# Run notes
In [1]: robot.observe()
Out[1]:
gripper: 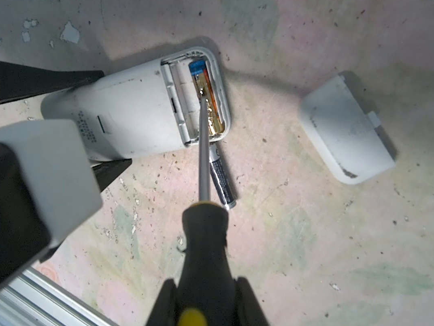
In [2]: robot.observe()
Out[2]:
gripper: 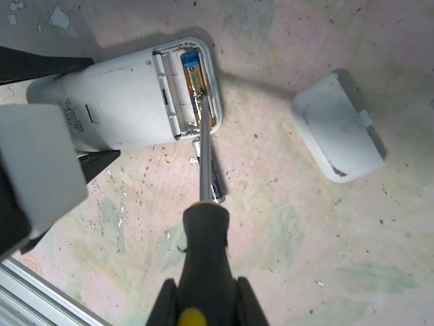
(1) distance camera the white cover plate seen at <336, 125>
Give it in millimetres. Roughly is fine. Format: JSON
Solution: {"answer_mm": 145}
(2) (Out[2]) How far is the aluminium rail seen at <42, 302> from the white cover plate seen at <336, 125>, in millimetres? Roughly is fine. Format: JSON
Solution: {"answer_mm": 316}
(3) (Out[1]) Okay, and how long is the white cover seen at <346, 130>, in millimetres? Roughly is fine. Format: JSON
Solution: {"answer_mm": 53}
